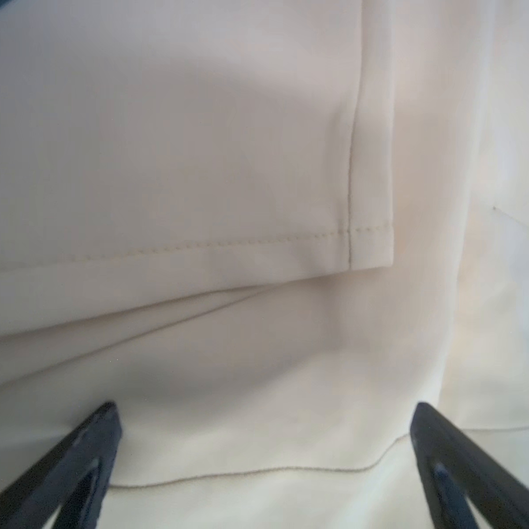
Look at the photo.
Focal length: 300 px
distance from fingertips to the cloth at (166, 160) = 9 cm
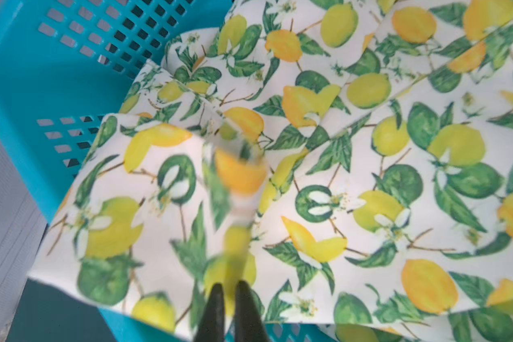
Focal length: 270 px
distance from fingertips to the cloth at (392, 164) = 10 cm
